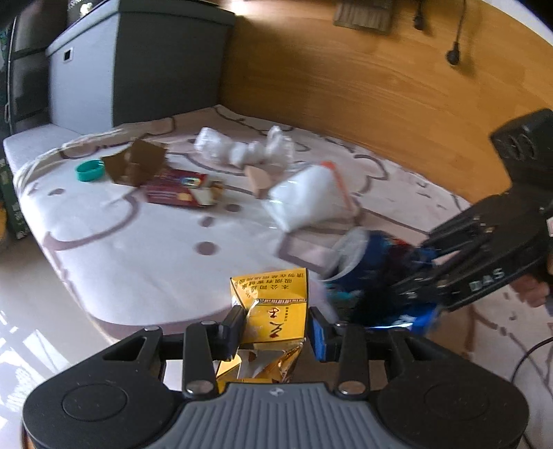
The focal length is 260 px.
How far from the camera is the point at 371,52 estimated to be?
0.434m

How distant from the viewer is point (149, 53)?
0.394 m

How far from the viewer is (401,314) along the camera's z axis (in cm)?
17.2

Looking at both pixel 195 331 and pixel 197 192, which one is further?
pixel 197 192

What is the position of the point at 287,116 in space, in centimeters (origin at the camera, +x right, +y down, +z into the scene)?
(3.1, -36.2, 62.4)

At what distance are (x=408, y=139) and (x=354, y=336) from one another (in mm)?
589

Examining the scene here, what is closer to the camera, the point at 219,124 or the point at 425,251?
the point at 425,251

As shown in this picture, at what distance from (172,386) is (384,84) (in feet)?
2.154

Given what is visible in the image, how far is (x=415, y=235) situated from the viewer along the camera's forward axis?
333mm

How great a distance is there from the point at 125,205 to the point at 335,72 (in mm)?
552

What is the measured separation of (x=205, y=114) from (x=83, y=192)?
47.0 centimetres

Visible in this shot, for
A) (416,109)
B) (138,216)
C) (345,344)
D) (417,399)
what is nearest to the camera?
(417,399)

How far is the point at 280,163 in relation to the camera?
0.406 meters

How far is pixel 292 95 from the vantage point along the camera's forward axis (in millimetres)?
584

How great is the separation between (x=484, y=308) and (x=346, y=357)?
29.2cm

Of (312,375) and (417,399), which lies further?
(312,375)

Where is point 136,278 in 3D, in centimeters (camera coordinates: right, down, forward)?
(-11.5, 2.2, 19.0)

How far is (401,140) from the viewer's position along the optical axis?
20.40 inches

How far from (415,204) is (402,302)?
33.1 cm

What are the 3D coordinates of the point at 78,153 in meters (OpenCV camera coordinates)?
(-0.376, -0.187, 0.358)

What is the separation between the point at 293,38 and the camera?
492 mm

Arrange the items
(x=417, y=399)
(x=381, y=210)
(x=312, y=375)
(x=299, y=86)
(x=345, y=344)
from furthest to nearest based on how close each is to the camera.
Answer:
(x=299, y=86), (x=381, y=210), (x=312, y=375), (x=345, y=344), (x=417, y=399)

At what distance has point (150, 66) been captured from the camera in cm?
41.9
